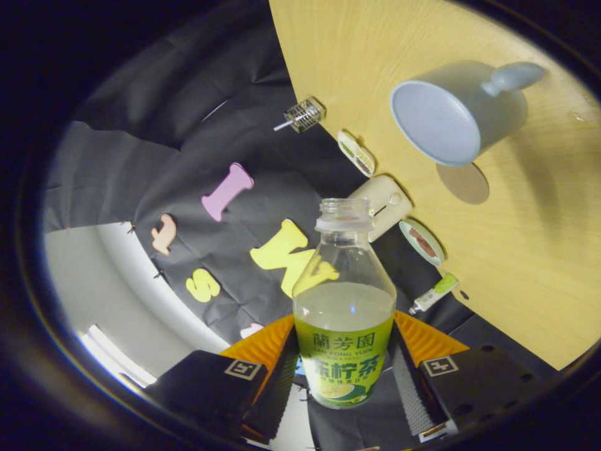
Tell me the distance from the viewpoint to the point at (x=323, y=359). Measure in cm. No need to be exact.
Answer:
9 cm.
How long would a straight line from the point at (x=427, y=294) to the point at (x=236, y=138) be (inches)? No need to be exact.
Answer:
42 in.
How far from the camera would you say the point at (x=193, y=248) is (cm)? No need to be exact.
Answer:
102 cm.
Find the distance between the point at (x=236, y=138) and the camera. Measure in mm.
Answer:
825 mm.
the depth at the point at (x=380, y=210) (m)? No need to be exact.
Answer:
0.46 m.
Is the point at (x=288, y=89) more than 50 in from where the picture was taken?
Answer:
No.
